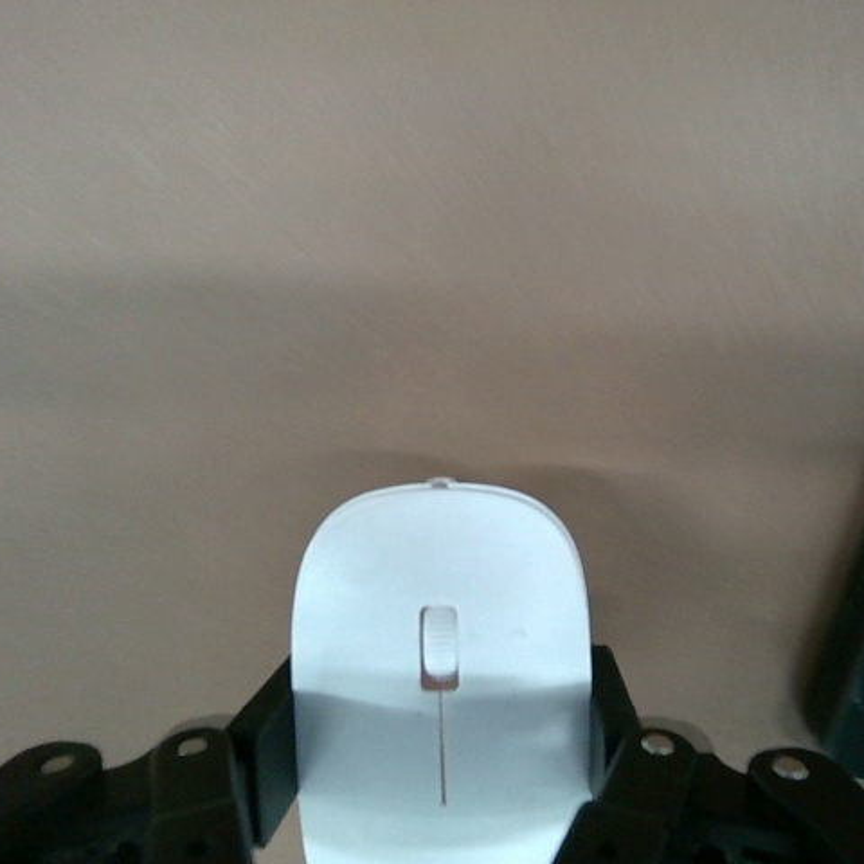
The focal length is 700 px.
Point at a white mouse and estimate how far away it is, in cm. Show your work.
Pixel: (440, 661)
Endpoints: (292, 672), (589, 672)
Apparent span = 589 - 292 = 297 px
Real span ≈ 5.4 cm
Distance from the camera = focal length * real span / apparent span = 700 * 5.4 / 297 = 12.7 cm
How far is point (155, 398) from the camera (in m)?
0.17
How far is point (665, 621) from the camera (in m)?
0.18
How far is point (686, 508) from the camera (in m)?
0.17
